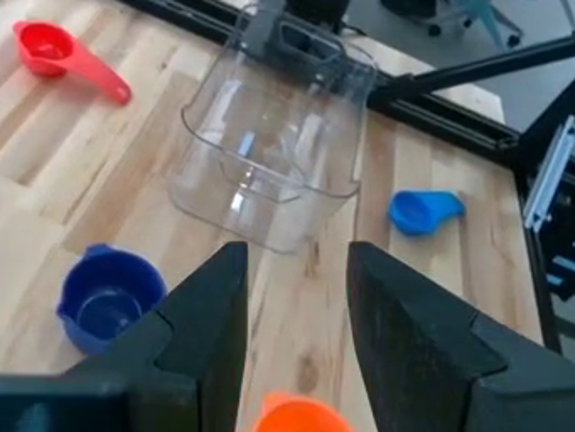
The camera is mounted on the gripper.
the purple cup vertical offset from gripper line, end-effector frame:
0.18m down
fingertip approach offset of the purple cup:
0.29m
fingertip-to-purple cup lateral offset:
0.13m left
